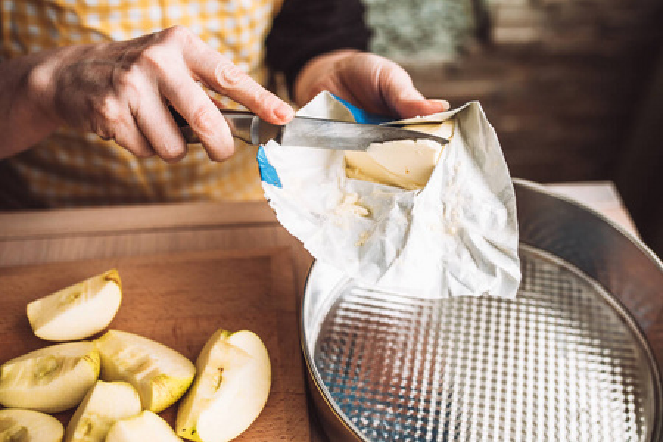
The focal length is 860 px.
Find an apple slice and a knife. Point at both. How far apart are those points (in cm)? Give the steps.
Apple slice: at (146, 367), depth ~ 54.7 cm
Knife: at (308, 131), depth ~ 56.6 cm
Offset across the image ~ 18.3 cm
Depth offset = 56.6 - 54.7 = 1.9 cm
Straight-line distance = sqrt(offset across the image**2 + depth offset**2) = sqrt(18.3**2 + 1.9**2) = 18.4 cm
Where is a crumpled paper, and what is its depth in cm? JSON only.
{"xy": [402, 220], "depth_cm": 57.5}
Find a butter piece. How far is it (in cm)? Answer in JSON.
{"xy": [400, 158], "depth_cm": 58.0}
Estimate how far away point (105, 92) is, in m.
0.593
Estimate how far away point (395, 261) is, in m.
0.561
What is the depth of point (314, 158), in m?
0.614
